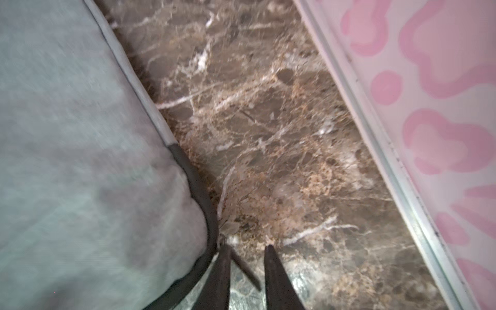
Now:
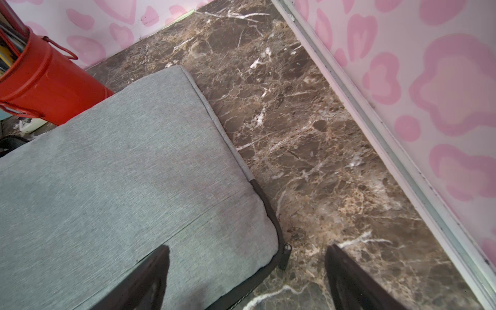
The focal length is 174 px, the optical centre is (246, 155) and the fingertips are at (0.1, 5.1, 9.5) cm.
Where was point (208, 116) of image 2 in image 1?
[103, 41]
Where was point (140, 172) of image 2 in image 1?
out of view
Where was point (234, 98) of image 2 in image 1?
[163, 25]
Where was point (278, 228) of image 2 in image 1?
[210, 216]
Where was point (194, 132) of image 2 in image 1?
[72, 65]
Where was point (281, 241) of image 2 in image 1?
[213, 234]
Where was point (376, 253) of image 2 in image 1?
[340, 242]
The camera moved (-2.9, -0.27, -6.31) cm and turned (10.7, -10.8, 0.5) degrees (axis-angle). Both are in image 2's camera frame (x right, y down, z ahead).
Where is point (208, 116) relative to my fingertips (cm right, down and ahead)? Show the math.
In image 1: (103, 41)
Lens distortion: small
Corrected for the turn = (103, 41) rotated by (-10.7, 10.8, -0.5) degrees = (160, 93)
Parallax in x = 160 − 208 = -48 px
Pixels from centre = 160 − 246 = -86 px
Depth = (focal length × move right − pixels from centre × move ahead) ÷ parallax = (174 × (-2.9) − (-86) × (-6.31)) ÷ (-48) = (-504.6 − 542.66) ÷ (-48) = -1047.26 ÷ (-48) = 21.8 cm
Right of the camera ≈ -4.7 cm
Down from the camera ≈ -4.6 cm
Offset = (right, down, depth) − fingertips = (-4.7, -4.6, 21.8) − (0.1, 5.1, 9.5) = (-4.8, -9.7, 12.3) cm
Between the fingers? no
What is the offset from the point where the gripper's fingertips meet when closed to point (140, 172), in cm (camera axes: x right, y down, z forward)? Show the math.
In image 1: out of view, so can't triangulate
Depth ≈ 21.3 cm
Right of the camera ≈ -13.0 cm
Down from the camera ≈ 1.9 cm
Offset = (right, down, depth) − fingertips = (-13.0, 1.9, 21.3) − (0.1, 5.1, 9.5) = (-13.1, -3.2, 11.8) cm
Between the fingers? no
